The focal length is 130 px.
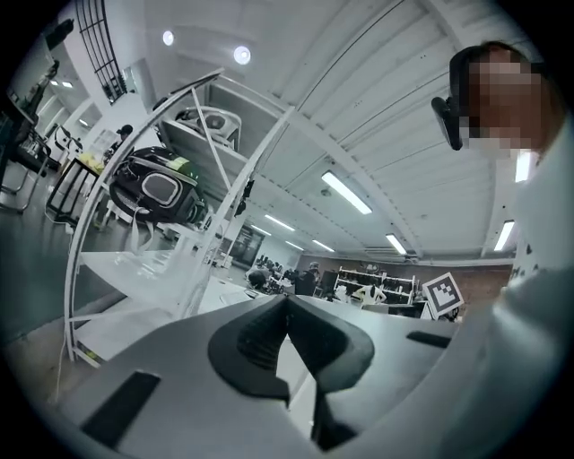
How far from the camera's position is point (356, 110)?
3.870ft

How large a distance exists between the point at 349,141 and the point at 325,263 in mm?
4736

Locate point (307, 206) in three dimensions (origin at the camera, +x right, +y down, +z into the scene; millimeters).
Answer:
(604, -624, 3709)

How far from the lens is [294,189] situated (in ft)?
10.625

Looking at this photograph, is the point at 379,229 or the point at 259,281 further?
the point at 259,281

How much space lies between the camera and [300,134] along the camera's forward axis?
1802 mm

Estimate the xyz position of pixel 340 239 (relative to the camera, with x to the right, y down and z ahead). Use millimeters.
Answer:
(2038, 403, 4816)

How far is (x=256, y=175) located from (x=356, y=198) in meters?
2.330

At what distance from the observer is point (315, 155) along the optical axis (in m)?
2.088

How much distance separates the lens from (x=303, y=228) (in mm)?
4956

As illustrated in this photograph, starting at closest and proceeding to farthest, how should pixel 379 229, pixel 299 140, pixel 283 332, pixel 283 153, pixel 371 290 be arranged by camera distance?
pixel 283 332
pixel 299 140
pixel 283 153
pixel 371 290
pixel 379 229

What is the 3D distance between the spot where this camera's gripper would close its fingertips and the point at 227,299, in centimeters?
71.1

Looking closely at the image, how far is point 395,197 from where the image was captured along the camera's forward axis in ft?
6.930

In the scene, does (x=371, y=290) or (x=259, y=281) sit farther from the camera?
(x=259, y=281)

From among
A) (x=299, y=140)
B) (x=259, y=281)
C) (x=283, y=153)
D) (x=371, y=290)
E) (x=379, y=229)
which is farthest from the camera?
(x=259, y=281)

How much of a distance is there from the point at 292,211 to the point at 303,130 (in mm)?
2798

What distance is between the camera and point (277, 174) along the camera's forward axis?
2929 mm

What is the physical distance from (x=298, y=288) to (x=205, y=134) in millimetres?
2197

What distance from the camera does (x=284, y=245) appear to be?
526.3 cm

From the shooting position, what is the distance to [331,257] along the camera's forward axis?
5.426 m

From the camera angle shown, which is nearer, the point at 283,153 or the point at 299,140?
the point at 299,140

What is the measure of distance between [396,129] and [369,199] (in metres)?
1.515

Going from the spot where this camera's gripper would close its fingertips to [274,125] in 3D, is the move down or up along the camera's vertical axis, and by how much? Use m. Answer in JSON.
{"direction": "up", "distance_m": 0.631}

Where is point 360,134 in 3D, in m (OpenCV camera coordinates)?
(0.992, -1.252, 1.431)

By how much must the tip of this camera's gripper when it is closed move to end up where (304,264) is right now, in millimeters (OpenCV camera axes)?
(760, 1364, 5229)

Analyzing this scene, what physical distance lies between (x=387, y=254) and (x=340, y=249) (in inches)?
67.69

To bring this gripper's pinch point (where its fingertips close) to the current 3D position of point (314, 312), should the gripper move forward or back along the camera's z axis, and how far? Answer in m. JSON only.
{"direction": "back", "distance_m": 0.029}
